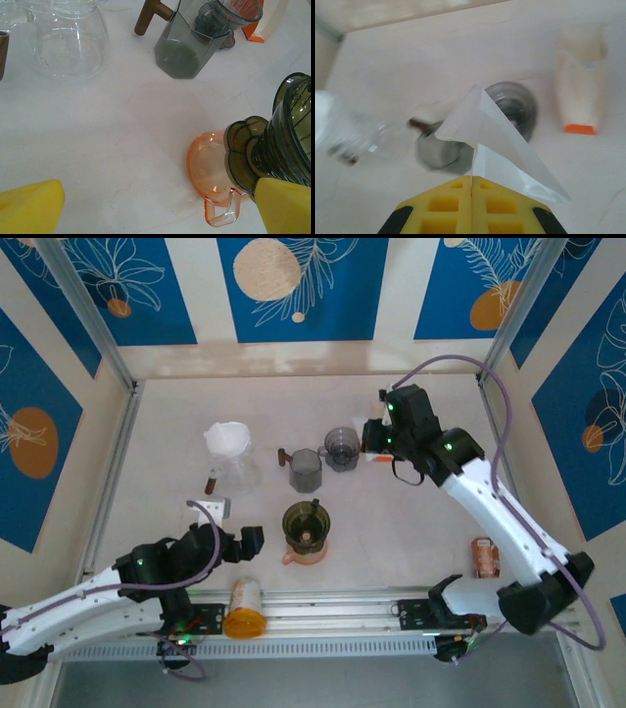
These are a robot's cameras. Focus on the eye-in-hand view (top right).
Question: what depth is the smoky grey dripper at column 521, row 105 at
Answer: approx. 0.332m

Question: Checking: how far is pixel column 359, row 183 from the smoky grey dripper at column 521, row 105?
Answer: approx. 0.432m

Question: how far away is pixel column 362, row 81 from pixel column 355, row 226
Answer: approx. 0.404m

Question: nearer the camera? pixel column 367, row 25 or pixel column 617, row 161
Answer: pixel column 617, row 161

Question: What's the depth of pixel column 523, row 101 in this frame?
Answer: approx. 0.323m

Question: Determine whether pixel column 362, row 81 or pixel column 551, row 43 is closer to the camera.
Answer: pixel column 551, row 43

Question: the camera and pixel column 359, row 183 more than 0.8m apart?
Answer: no

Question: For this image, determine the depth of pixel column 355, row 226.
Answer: approx. 0.436m

